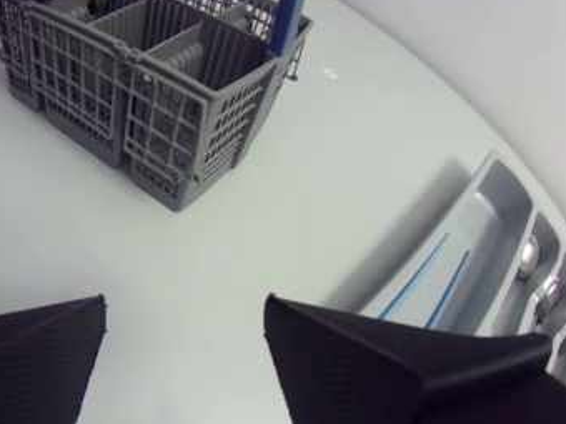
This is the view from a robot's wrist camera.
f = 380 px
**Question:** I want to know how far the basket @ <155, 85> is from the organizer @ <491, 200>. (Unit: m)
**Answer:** About 0.42 meters, straight-line.

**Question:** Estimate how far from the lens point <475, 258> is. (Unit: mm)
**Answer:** I'd estimate 374 millimeters.

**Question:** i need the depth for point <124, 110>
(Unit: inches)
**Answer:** 9 inches or so.

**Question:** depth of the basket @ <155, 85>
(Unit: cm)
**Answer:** Approximately 20 centimeters.

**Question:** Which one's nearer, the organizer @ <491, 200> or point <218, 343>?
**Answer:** Point <218, 343> is nearer.

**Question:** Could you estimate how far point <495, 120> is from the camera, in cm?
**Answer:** Point <495, 120> sits about 60 centimeters away.

